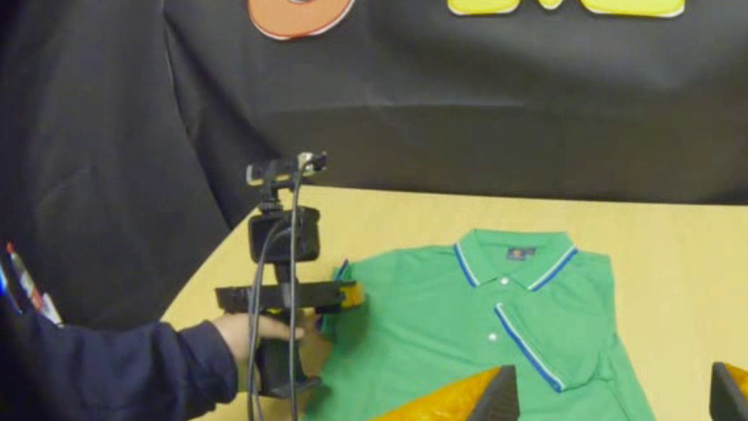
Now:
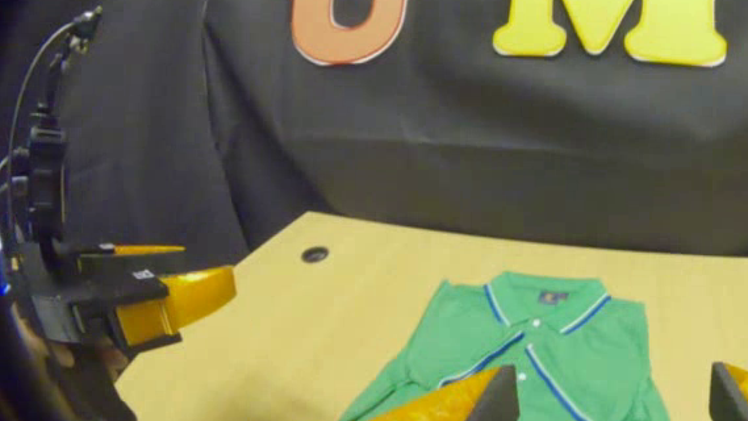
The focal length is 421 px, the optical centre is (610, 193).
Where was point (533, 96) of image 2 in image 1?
[489, 54]
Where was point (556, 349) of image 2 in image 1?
[525, 307]
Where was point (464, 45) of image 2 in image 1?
[419, 8]
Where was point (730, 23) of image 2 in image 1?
out of view
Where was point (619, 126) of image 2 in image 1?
[578, 80]
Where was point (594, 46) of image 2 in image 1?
[550, 1]
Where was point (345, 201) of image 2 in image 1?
[314, 171]
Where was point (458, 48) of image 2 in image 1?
[413, 11]
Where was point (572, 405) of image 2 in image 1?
[541, 365]
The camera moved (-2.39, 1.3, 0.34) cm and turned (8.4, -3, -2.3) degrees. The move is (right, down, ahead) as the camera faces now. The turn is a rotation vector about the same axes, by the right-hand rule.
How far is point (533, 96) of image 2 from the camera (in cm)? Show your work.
Match in image 1: (489, 54)
Lens distortion: too large to triangulate
Depth ≈ 62.9 cm
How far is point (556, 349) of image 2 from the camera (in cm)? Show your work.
Match in image 1: (525, 307)
Lens distortion: too large to triangulate
Depth ≈ 47.9 cm
